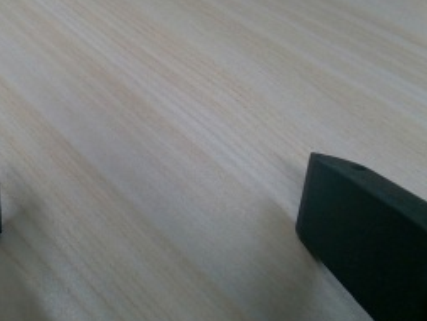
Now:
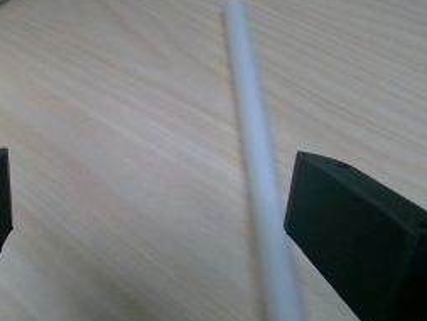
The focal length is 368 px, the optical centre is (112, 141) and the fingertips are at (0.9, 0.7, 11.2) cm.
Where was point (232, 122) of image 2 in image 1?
out of view
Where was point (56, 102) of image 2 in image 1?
[211, 12]
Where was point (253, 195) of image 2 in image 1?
out of view
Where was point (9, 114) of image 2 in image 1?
[151, 20]
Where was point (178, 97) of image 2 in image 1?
[371, 20]
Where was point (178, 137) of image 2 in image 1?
[377, 68]
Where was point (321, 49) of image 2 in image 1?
out of view
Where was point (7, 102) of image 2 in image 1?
[148, 6]
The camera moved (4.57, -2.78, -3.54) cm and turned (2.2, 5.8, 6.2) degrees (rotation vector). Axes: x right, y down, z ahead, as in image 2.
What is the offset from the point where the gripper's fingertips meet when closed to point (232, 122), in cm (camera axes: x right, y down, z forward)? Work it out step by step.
Match in image 1: out of view, so can't triangulate
Depth by eye ≈ 17.8 cm
Right of the camera = (x - centre x) × depth / focal length = (232 - 112) × 17.8 / 368 = 5.8 cm
Down from the camera = (y - centre y) × depth / focal length = (122 - 141) × 17.8 / 368 = -0.9 cm
From the fingertips = (right, down, depth) - fingertips = (5.8, -0.9, 17.8) - (0.9, 0.7, 11.2) = (4.9, -1.6, 6.6) cm
Between the fingers? no
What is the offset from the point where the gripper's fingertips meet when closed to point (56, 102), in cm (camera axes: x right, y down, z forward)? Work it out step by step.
Match in image 1: (211, 12)
Lens distortion: small
Without the rotation = (211, 12) rotated by (-2.2, -5.8, -6.2) degrees = (158, 22)
Disparity in x = 158 - 56 = 102 px
Pixels from centre = 158 - 112 = 46 px
Depth = (focal length × move right - pixels from centre × move ahead) / disparity = (368 × 4.57 - 46 × (-3.54)) / 102 = (1681.76 - (-162.84)) / 102 = 1844.6 / 102 = 18.1 cm
Right of the camera = (x - centre x) × depth / focal length = (56 - 112) × 18.1 / 368 = -2.8 cm
Down from the camera = (y - centre y) × depth / focal length = (102 - 141) × 18.1 / 368 = -1.9 cm
From the fingertips = (right, down, depth) - fingertips = (-2.8, -1.9, 18.1) - (0.9, 0.7, 11.2) = (-3.7, -2.6, 6.9) cm
Between the fingers? no
